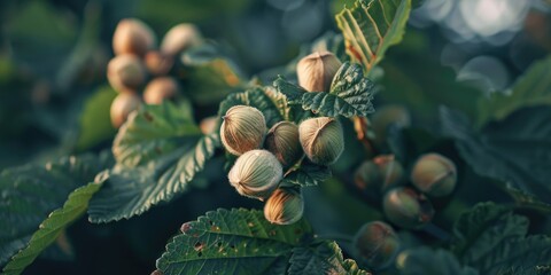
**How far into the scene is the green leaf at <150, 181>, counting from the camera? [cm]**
37.7 cm.

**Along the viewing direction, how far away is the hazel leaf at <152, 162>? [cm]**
38.9 cm.

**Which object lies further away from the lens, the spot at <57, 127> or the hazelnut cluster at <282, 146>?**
The spot at <57, 127>.

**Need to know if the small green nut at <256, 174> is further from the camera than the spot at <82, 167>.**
No.

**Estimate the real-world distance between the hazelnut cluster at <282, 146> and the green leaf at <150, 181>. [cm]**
6.4 cm.

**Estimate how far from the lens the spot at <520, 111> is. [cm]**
41.3 cm.

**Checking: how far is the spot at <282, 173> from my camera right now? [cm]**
33.8 cm.

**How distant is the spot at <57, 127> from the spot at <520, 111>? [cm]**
21.8 cm.

